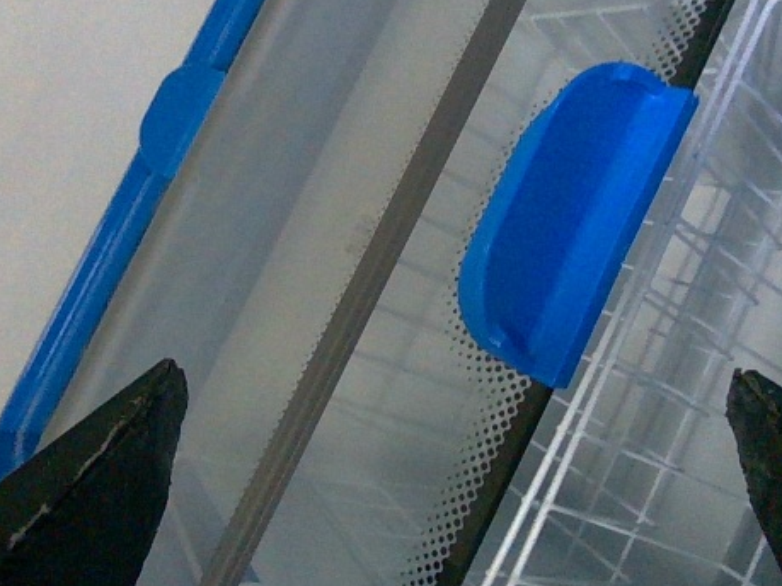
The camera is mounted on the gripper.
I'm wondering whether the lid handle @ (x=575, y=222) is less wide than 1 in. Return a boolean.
False

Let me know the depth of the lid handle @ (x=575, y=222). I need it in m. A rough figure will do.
Maybe 0.17 m.

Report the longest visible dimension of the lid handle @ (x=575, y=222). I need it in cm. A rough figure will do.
Looks like 8 cm.

